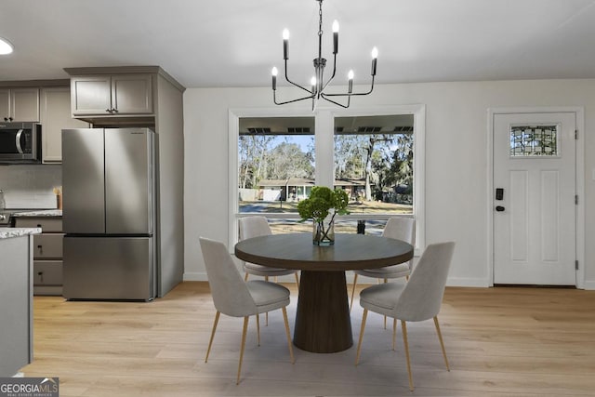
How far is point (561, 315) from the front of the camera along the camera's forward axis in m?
3.10

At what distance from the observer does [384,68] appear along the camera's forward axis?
3.56 meters

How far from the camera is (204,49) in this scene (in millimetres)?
3111

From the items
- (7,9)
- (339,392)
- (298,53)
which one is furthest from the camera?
(298,53)

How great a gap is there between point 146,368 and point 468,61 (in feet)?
12.2

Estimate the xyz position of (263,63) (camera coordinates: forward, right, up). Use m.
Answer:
(3.43, -0.33, 1.32)

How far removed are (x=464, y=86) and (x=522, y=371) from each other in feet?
9.91

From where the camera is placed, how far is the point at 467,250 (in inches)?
159

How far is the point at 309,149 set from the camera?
4.28m

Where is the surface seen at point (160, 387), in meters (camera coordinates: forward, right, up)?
(2.00, -0.78, -1.07)

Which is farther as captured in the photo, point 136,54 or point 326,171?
point 326,171

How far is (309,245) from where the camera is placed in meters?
2.46

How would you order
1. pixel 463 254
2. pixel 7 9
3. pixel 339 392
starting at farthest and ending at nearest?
1. pixel 463 254
2. pixel 7 9
3. pixel 339 392

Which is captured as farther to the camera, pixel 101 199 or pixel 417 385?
pixel 101 199

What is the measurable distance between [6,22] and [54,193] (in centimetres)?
213

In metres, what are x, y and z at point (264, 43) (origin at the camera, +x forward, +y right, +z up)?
(2.97, -0.28, 1.31)

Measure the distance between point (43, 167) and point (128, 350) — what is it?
291 centimetres

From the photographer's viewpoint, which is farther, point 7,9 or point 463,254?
point 463,254

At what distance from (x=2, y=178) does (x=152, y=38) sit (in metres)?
2.89

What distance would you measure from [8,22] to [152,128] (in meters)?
1.59

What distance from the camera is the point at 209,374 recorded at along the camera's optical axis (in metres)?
2.14

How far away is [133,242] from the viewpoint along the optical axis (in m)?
3.46

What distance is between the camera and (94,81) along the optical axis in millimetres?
3570
